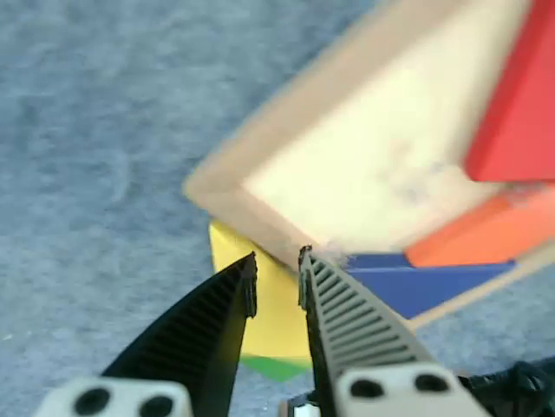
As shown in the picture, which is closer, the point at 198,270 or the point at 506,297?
the point at 198,270

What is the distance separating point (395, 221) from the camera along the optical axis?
136 mm

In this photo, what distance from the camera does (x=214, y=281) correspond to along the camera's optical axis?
11.0 centimetres

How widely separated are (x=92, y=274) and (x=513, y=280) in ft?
0.56

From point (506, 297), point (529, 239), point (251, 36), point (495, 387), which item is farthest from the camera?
point (495, 387)

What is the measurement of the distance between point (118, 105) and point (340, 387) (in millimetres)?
86

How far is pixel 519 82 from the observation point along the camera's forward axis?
3.79 inches

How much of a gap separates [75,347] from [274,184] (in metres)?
0.13

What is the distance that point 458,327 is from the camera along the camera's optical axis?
7.44 inches

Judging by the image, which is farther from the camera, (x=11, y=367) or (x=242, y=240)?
(x=11, y=367)

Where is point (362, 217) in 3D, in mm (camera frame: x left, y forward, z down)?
(-29, 134, 3)

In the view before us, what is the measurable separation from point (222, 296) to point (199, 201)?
0.03m

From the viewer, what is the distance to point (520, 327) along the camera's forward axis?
0.636 ft

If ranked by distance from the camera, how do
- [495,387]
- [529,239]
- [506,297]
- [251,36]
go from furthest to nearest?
[495,387]
[506,297]
[529,239]
[251,36]

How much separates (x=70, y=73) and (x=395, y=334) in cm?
9.9

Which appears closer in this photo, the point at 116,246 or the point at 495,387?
the point at 116,246

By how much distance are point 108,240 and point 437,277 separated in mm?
118

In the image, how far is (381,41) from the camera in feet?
0.30

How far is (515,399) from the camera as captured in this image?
23.6 centimetres

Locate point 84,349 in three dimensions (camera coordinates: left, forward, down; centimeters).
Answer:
(8.7, 17.8, 6.4)

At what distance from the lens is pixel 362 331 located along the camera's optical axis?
9.0 centimetres

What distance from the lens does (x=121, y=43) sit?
3.65 inches

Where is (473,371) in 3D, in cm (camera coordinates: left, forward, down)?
(-11.0, 22.1, 9.1)
